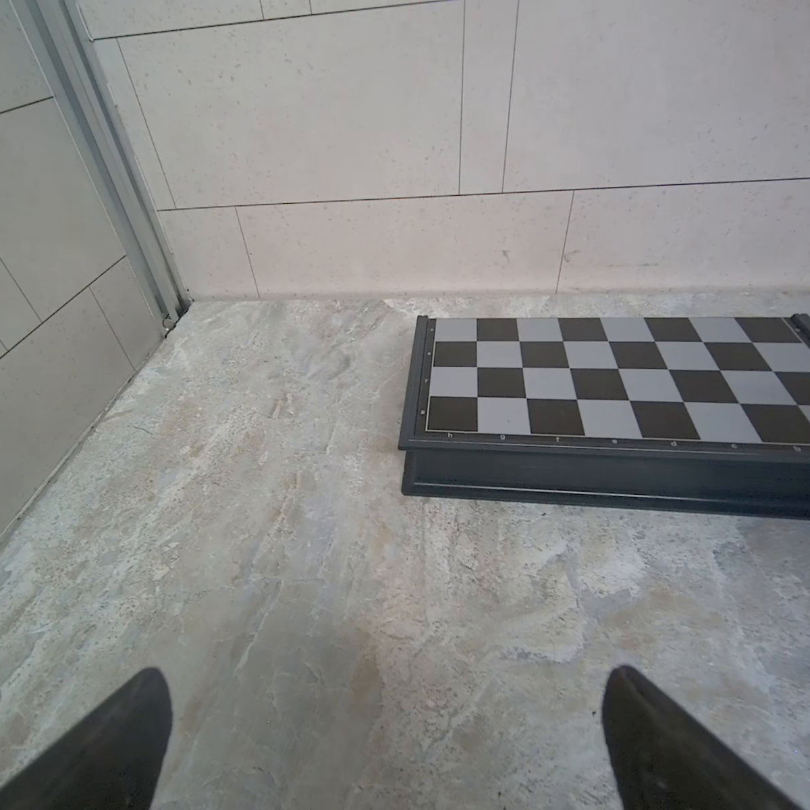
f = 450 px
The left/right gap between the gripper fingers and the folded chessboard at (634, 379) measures 0.138 m to the right.
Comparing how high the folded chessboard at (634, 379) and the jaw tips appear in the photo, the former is higher.
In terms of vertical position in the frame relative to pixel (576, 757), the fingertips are further up.
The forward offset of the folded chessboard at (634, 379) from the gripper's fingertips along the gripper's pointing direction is 0.177 m.
